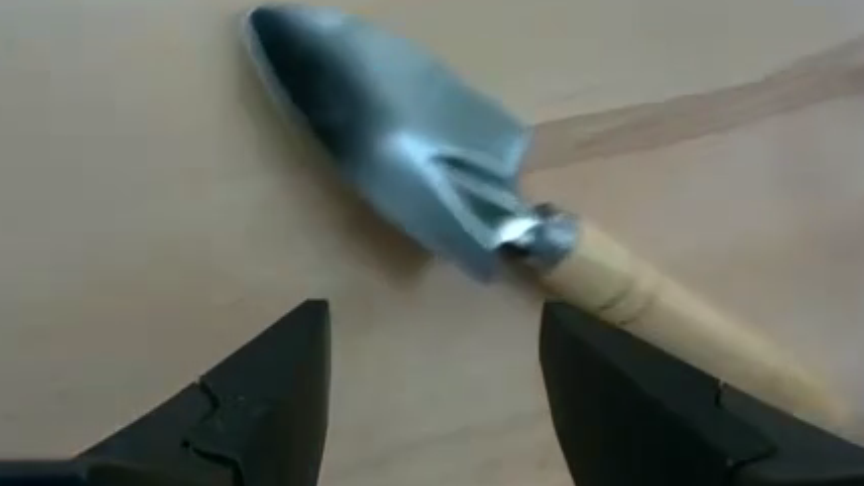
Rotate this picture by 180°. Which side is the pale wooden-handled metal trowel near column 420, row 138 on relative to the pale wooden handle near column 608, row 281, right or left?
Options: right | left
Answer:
right
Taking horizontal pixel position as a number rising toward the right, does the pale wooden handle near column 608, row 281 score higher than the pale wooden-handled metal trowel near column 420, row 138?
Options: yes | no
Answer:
yes
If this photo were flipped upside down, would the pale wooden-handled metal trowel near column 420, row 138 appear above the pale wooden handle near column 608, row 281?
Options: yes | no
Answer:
no
